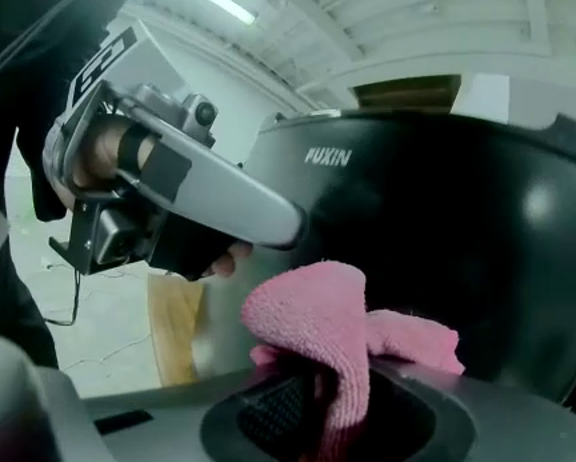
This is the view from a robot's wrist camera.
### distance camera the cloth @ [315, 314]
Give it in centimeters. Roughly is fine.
8 cm

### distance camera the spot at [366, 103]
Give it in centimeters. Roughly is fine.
235 cm

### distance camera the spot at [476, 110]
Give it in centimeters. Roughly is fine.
110 cm

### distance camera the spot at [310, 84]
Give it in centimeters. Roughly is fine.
249 cm

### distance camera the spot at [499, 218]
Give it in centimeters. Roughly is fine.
7 cm

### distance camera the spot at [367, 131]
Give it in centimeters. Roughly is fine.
15 cm

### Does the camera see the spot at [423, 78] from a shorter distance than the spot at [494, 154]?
no

